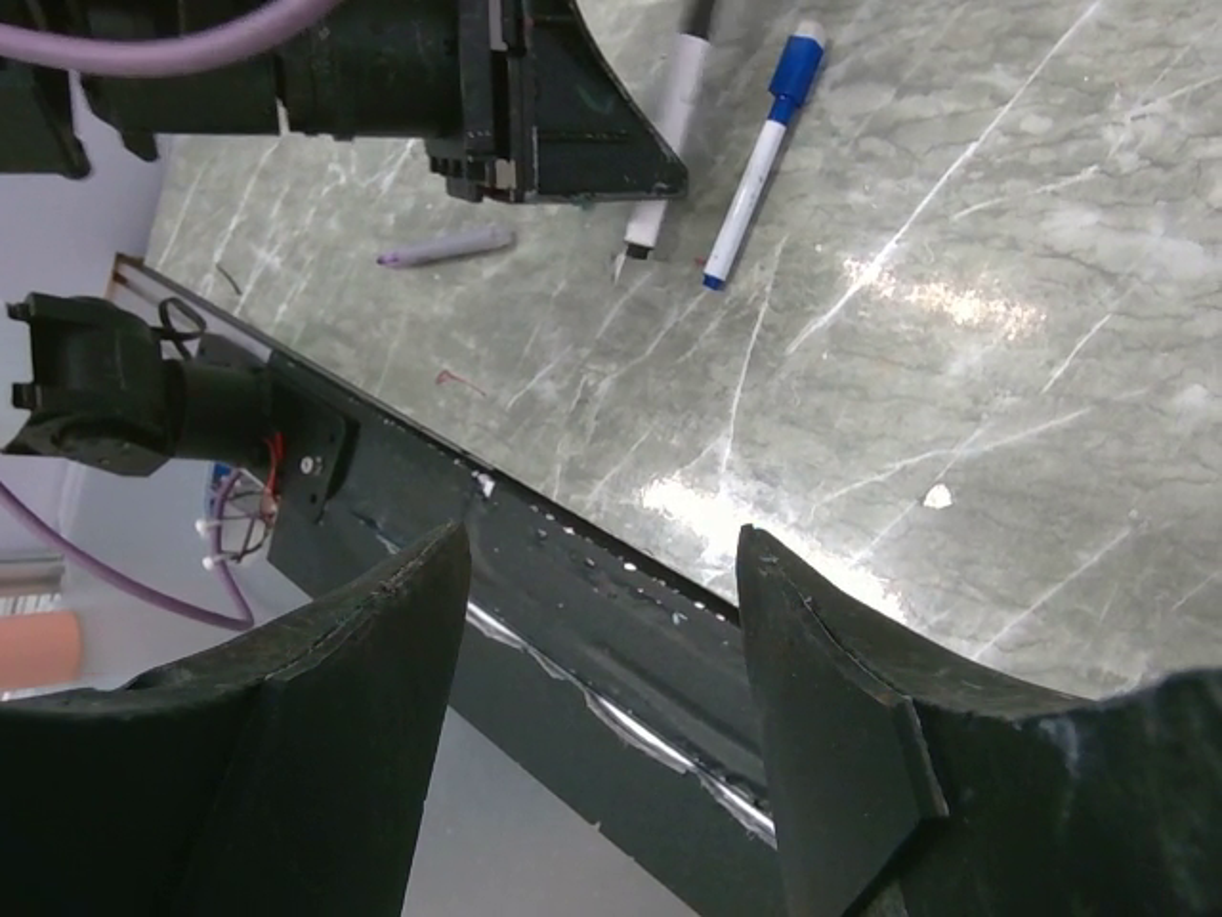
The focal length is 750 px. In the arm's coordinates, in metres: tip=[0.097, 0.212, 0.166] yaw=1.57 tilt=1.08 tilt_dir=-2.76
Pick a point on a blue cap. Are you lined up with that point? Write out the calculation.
Blue cap: at (791, 85)
Spot straight below the gripper: (865, 532)
Error right in the picture ~ -0.021 m
Error up in the picture ~ 0.177 m
Picture right, in the arm's axes = (cos(yaw), sin(yaw)) = (cos(1.57), sin(1.57)) = (0.001, 1.000)
Picture up, in the arm's axes = (-sin(yaw), cos(yaw)) = (-1.000, 0.001)
Move = error right * picture right + error up * picture up = -0.021 * (0.001, 1.000) + 0.177 * (-1.000, 0.001) = (-0.177, -0.021) m
New position = tip + move = (0.097, 0.212) + (-0.177, -0.021) = (-0.080, 0.191) m
Length of the move = sqrt((-0.177)**2 + (-0.021)**2) = 0.178 m
Lined up (within 0.02 m)? 0.178 >= 0.02, so no
